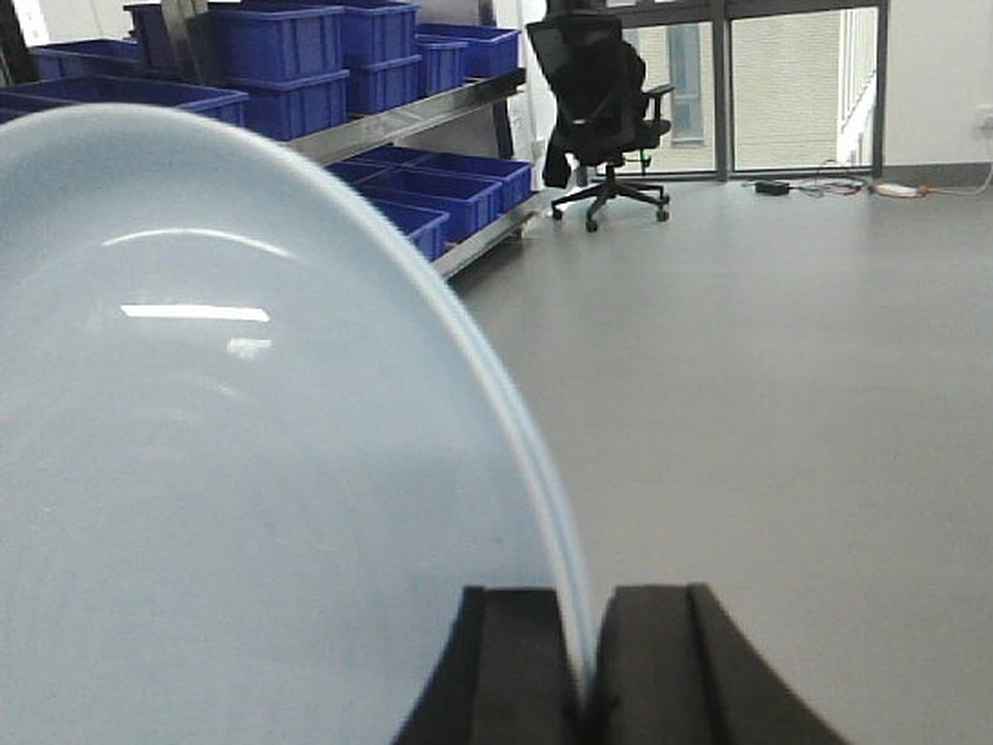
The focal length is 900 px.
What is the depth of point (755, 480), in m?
2.04
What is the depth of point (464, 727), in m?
0.09
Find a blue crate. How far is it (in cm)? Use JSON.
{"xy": [288, 109], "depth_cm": 241.3}
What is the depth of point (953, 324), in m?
2.78
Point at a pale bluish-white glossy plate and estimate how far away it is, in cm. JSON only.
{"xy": [268, 444], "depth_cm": 14.8}
